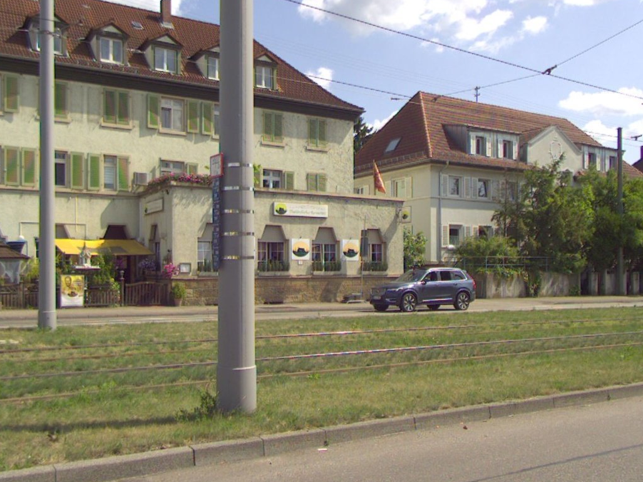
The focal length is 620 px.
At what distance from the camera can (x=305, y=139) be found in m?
34.8

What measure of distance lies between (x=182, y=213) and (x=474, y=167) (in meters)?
23.3

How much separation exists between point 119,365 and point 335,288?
21.9m

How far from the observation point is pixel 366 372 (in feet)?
26.3

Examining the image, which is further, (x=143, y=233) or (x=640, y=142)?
(x=640, y=142)

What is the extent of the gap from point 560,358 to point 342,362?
317 cm

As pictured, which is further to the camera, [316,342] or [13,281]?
[13,281]

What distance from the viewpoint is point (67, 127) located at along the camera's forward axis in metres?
27.5

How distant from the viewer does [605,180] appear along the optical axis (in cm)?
4456

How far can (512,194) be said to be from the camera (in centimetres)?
4061

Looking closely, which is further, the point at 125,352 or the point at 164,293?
the point at 164,293

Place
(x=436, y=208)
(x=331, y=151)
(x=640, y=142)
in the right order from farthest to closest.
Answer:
(x=640, y=142), (x=436, y=208), (x=331, y=151)

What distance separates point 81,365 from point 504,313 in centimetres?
1368

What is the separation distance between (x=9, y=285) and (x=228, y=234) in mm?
19851

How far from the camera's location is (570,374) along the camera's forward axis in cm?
783

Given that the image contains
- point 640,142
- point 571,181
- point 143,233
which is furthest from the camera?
point 640,142

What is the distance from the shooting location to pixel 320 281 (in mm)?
29555

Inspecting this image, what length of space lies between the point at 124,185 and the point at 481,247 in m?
20.7

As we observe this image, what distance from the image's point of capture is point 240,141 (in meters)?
5.57

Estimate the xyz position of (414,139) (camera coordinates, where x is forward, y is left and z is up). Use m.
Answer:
(41.84, -6.10, 6.44)

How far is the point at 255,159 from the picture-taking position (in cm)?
2774

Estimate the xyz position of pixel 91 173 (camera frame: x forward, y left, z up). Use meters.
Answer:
(28.01, 10.66, 3.03)

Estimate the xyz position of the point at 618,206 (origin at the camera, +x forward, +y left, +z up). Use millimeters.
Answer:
(44123, -20363, 2200)
